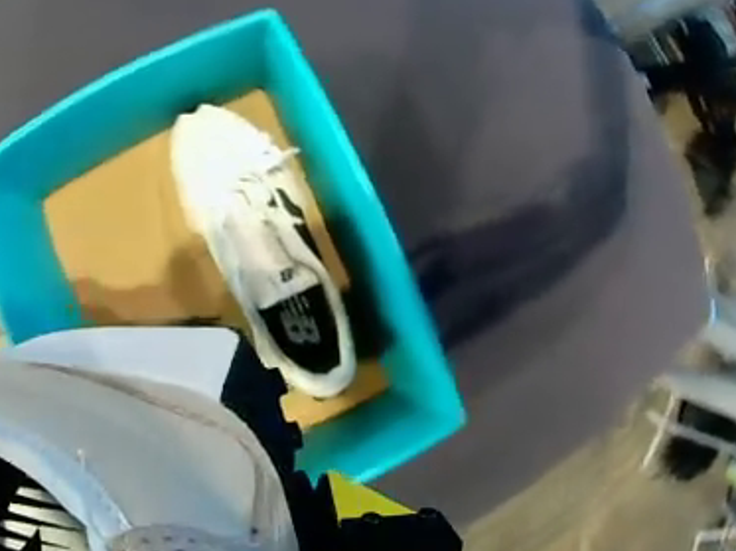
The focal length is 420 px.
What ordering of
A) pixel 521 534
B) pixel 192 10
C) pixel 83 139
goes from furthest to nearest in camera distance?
pixel 521 534 → pixel 192 10 → pixel 83 139

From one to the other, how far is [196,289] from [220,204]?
115 millimetres

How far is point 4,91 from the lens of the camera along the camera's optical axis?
1.098ft

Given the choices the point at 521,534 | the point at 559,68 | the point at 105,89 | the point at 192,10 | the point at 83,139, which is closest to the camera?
the point at 105,89

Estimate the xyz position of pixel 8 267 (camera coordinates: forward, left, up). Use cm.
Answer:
(25.1, 29.3, 1.4)

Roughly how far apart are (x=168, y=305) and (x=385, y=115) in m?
0.315

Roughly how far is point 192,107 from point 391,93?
0.224 m

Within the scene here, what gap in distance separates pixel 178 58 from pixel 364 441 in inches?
14.13

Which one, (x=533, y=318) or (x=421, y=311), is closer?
(x=421, y=311)

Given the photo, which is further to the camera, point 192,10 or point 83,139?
point 192,10

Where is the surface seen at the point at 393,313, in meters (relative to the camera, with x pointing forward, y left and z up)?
(0.355, -0.022, -0.032)

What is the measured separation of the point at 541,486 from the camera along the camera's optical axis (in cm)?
142.7

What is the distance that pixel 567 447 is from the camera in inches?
20.37

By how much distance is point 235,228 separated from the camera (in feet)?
1.041

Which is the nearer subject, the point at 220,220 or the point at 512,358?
the point at 220,220

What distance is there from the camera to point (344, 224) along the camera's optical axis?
1.226 feet

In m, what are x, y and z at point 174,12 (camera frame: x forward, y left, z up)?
(0.395, 0.214, 0.328)

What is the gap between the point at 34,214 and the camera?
325 mm

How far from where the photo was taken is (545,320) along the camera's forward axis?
0.503 m

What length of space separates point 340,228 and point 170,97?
20.2 cm

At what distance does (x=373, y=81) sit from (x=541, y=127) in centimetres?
23.6

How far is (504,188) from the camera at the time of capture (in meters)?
0.490

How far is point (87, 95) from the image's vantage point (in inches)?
9.73
